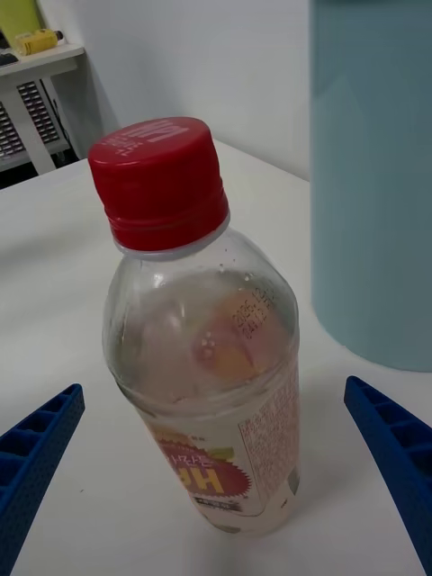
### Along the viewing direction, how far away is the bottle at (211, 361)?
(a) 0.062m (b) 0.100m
b

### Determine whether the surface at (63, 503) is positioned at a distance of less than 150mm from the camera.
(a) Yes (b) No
b

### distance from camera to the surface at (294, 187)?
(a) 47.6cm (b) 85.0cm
a

